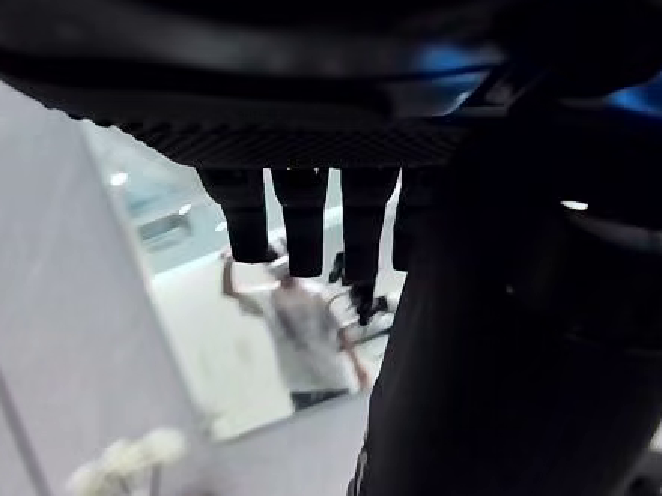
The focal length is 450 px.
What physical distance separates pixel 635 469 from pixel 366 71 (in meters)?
0.066

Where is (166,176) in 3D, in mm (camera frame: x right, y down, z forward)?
(-227, -96, 653)

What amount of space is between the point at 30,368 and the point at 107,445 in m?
0.162

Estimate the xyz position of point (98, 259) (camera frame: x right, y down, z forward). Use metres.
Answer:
(-0.328, 0.018, 0.661)

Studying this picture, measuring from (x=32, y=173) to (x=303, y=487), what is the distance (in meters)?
0.593

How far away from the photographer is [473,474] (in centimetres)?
6.4

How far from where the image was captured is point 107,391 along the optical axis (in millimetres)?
618

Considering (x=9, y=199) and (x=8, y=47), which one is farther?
(x=9, y=199)

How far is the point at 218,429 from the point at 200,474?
2.53 inches

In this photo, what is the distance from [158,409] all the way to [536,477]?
627 mm

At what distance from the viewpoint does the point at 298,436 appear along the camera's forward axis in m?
0.564

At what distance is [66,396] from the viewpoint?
63.1cm

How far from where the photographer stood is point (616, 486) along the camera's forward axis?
0.200 ft

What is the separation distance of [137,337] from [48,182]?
0.269 meters

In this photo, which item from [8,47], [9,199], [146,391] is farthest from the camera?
[9,199]

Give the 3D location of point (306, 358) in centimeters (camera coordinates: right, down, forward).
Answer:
(-3.3, 14.4, 57.6)

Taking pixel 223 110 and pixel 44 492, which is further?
pixel 44 492

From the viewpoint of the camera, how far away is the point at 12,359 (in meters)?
0.663

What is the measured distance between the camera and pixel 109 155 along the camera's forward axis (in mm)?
677

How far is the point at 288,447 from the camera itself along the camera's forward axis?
564 mm

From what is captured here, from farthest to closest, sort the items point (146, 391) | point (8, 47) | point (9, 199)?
point (9, 199) → point (146, 391) → point (8, 47)

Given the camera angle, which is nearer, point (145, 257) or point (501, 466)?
point (501, 466)

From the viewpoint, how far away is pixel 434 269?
6.2cm
